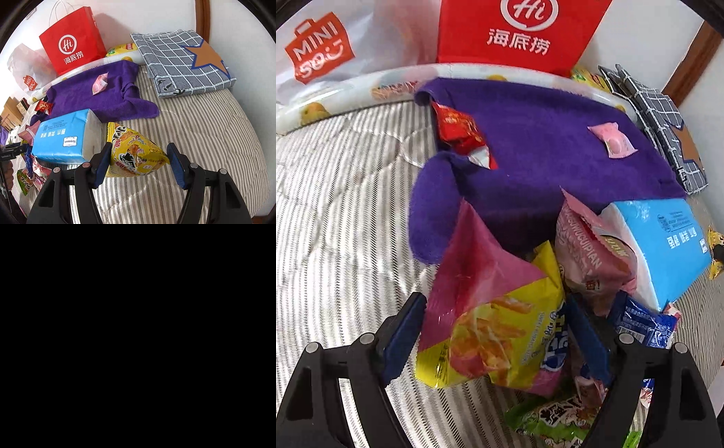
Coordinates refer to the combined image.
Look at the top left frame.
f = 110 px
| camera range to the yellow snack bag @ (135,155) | 8.7 centimetres |
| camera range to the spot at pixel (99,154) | 8.9 centimetres |
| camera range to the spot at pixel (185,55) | 26.8 centimetres |
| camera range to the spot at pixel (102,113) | 18.6 centimetres |
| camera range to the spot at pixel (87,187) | 5.0 centimetres |
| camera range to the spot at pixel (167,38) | 31.5 centimetres |
